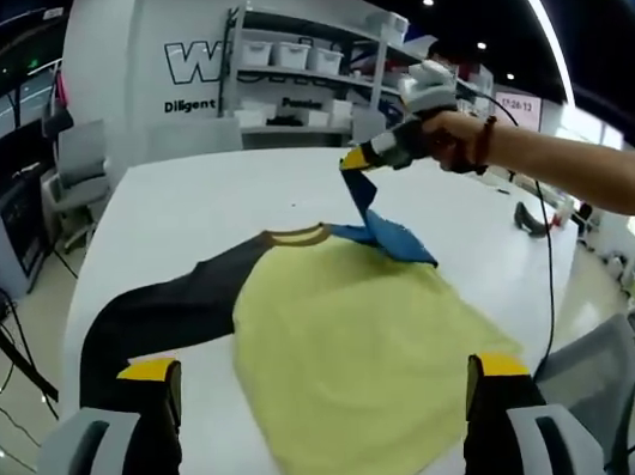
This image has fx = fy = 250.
Say the depth of the surface at (399,56).
Options: 1.52 meters | 0.94 meters | 0.59 meters | 2.46 meters
-> 2.46 meters
The surface at (193,387) and the surface at (236,280): which is further from the camera?
Options: the surface at (193,387) | the surface at (236,280)
-> the surface at (236,280)
So is the surface at (124,90) further from the camera than 0.8 meters, would you say?
Options: Yes | No
-> Yes
In terms of distance from the camera, does the surface at (302,36) exceed the surface at (197,409)?
Options: No | Yes
-> Yes
Along the viewing direction, how far away is the surface at (174,170)?
Options: 0.51 meters | 0.77 meters | 0.33 meters | 0.22 meters
-> 0.77 meters
Straight-line distance, the surface at (174,170) to the surface at (302,36)?
Options: 7.73 meters | 13.45 meters | 2.55 meters | 4.44 meters
-> 2.55 meters
